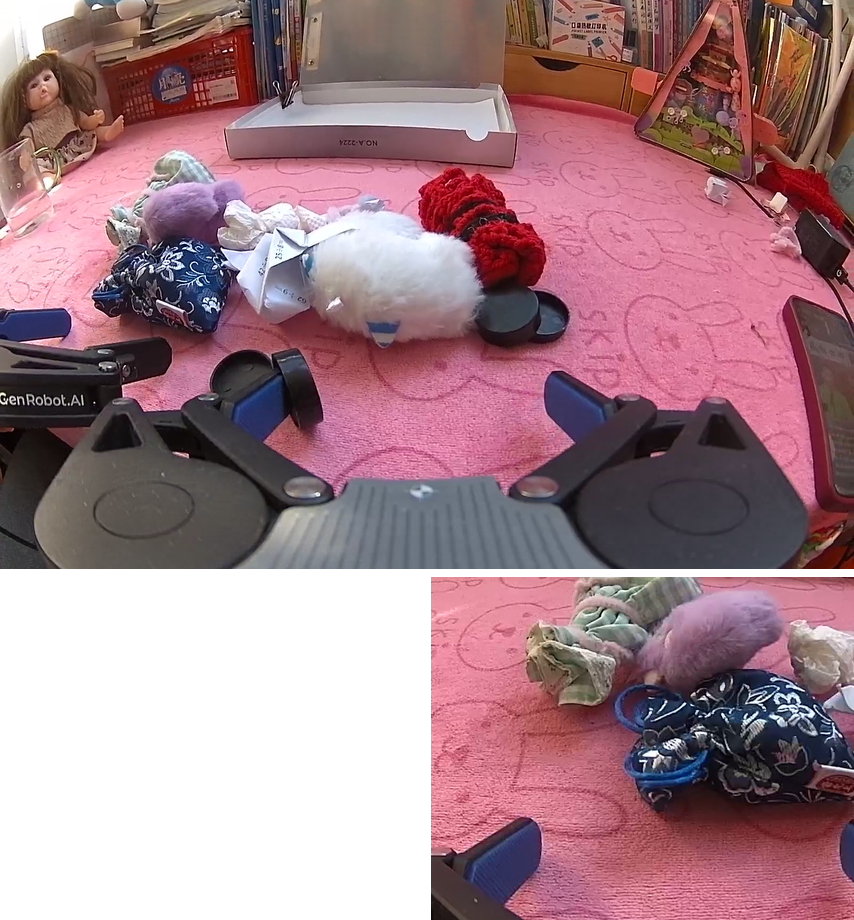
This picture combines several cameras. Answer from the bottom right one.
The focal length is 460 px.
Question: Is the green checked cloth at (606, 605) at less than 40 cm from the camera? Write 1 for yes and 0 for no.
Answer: 1

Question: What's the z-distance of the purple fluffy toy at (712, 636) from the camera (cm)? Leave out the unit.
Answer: 17.0

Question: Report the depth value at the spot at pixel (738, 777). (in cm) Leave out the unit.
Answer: 16.1

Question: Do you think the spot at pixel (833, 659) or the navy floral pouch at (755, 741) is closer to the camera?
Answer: navy floral pouch at (755, 741)

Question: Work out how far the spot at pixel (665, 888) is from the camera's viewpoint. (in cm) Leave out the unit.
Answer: 15.0

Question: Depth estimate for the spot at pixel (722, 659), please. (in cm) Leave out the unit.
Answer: 17.5

